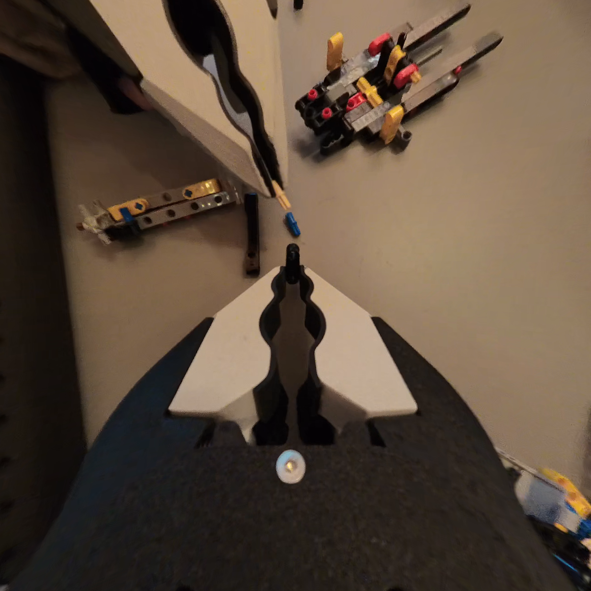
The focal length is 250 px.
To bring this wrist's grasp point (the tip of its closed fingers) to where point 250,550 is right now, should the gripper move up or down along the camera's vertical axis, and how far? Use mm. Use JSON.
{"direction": "down", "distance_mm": 56}

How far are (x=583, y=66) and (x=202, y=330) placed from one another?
31.2 centimetres

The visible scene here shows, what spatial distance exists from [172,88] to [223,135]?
0.023 m

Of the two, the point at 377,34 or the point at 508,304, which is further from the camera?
the point at 377,34

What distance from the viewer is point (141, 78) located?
9.3 centimetres

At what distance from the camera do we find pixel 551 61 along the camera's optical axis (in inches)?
7.10

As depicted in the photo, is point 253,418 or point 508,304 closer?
point 253,418

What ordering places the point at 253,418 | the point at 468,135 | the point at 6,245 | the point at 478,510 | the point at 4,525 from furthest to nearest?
the point at 468,135 → the point at 6,245 → the point at 4,525 → the point at 253,418 → the point at 478,510

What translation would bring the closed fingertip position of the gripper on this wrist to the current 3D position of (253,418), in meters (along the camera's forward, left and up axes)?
(-0.081, 0.011, -0.051)

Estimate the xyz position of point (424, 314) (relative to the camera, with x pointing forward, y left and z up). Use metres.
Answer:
(0.155, -0.080, -0.012)

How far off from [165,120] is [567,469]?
338mm

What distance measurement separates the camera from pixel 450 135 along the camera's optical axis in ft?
0.572

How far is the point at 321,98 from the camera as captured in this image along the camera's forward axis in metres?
0.158

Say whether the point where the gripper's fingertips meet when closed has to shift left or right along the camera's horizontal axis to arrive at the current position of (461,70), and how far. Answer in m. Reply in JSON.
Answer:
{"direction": "right", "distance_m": 0.123}

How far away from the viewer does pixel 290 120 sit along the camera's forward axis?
0.595 feet

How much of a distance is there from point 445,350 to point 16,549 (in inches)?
9.82

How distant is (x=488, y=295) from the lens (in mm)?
155

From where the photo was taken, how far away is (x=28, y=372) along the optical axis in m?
0.140

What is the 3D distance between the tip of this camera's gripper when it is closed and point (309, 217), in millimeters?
43

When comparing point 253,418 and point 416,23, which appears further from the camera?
point 416,23

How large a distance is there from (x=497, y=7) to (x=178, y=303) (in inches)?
12.75

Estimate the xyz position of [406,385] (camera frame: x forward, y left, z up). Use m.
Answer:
(0.070, -0.031, -0.025)

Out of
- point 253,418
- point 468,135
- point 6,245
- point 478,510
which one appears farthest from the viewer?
point 468,135

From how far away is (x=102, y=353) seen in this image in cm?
15.9

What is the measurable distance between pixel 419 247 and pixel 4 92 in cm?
30.1

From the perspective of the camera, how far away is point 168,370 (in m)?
0.074

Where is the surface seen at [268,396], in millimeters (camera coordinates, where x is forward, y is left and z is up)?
(72, 8, -29)
